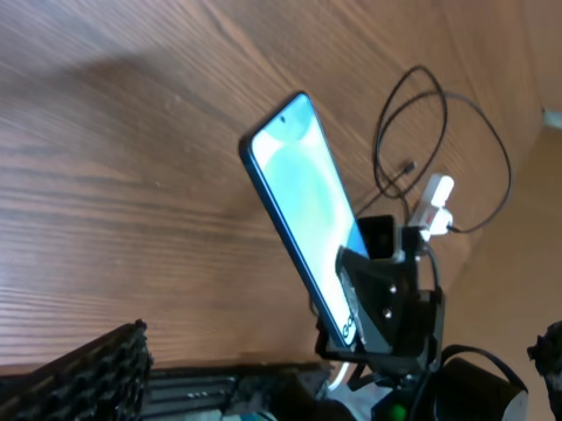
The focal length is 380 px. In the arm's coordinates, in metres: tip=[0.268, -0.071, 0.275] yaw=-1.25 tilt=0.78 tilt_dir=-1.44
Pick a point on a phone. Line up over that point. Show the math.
Phone: pixel (283, 151)
Going straight down, the gripper lands at: (50, 92)
Offset right in the picture ≈ 0.071 m
Offset up in the picture ≈ -0.008 m
Picture right, in the arm's axes = (cos(yaw), sin(yaw)) = (cos(-1.25), sin(-1.25)) = (0.315, -0.949)
Picture up, in the arm's axes = (-sin(yaw), cos(yaw)) = (0.949, 0.315)
Move = offset right × picture right + offset up × picture up = 0.071 × (0.315, -0.949) + (-0.008) × (0.949, 0.315) = (0.015, -0.070) m
Target = tip + move = (0.268, -0.071) + (0.015, -0.070) = (0.283, -0.141) m
Distance to move = √(0.015² + (-0.070)²) = 0.072 m
Lined up before moving (within 0.02 m)? 0.072 ≥ 0.02, so no
